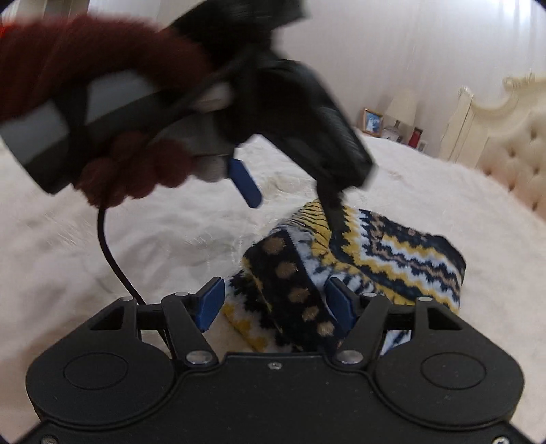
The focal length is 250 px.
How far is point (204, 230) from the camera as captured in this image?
0.252 m

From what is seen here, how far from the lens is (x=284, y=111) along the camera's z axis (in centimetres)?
11.8

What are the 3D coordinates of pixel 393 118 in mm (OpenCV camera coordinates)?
(715, -674, 1361)

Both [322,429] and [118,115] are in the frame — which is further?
[118,115]

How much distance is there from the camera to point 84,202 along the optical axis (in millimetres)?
227

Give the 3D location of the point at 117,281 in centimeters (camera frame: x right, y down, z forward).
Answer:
(-13.1, 4.4, 17.3)

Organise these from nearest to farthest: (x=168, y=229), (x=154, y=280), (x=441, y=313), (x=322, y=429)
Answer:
(x=322, y=429), (x=441, y=313), (x=154, y=280), (x=168, y=229)

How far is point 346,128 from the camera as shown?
0.119 m

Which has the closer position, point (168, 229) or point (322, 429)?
point (322, 429)

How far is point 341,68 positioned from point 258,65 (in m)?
1.459

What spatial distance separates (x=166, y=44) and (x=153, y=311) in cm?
11.0

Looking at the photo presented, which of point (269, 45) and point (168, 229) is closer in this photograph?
point (269, 45)

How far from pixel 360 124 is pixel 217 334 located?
1.565 meters

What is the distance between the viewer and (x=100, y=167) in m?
0.085

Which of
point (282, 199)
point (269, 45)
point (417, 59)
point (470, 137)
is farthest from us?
point (417, 59)

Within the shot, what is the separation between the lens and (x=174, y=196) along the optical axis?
28.4 cm

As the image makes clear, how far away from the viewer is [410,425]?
3.3 cm

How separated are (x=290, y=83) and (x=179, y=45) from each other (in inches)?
2.17

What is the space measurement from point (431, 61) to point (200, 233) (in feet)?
5.785

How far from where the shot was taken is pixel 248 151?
1.454 ft

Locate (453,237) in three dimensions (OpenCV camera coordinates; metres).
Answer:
(0.333, 0.021, 0.402)

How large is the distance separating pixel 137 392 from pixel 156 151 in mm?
100

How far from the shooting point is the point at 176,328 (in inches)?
2.71
